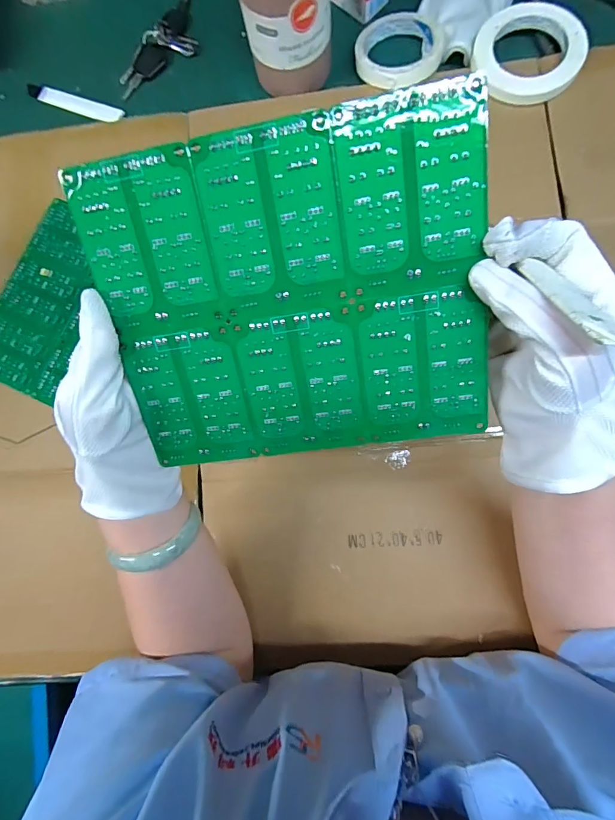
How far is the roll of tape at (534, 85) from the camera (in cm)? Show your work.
Edge pixels: (471, 54), (588, 53)
Actual size ≈ 12.6 cm
Size in pixels = √((588 − 471)² + (54 − 53)²) = 117 px
Focal length ≈ 410 px
Distance = focal length × actual size ÷ size in pixels = 410 × 12.6 ÷ 117 = 44.2 cm
